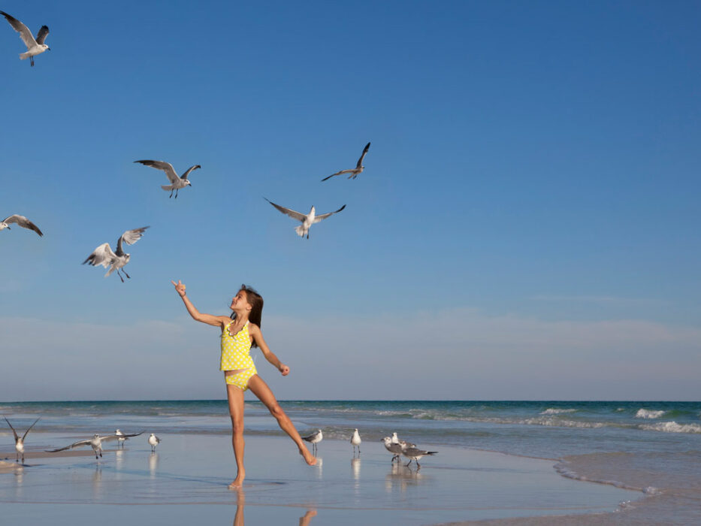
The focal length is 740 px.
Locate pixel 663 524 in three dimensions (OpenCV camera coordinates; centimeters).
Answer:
(255, 214, 601)

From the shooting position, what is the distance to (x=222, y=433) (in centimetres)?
1856

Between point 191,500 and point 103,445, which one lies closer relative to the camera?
point 191,500

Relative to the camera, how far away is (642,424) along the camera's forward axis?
92.3 feet

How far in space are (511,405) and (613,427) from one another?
47.4m

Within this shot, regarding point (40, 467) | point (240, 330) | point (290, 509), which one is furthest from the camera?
point (40, 467)

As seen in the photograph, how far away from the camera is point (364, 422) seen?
2787cm

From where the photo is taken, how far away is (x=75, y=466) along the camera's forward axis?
9834 mm

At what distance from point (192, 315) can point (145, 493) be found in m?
1.80

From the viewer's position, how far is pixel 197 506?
6327 millimetres

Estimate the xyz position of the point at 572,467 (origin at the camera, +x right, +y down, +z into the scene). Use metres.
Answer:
(3.13, 2.88, 10.36)

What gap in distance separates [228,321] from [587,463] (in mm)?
6605

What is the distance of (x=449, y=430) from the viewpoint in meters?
20.9

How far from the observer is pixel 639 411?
38227 millimetres

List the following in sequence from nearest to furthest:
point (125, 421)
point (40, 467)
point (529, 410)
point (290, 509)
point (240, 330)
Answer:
point (290, 509) → point (240, 330) → point (40, 467) → point (125, 421) → point (529, 410)

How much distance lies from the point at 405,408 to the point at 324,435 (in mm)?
53286

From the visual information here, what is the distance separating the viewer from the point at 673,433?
69.2 ft

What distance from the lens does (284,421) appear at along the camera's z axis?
299 inches

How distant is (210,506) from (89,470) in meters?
3.69

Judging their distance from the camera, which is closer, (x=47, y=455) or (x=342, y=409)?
(x=47, y=455)

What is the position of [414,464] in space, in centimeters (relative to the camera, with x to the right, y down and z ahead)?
(92, 290, 1060)

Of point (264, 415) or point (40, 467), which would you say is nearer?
point (40, 467)

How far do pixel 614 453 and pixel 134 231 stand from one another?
9.25 m
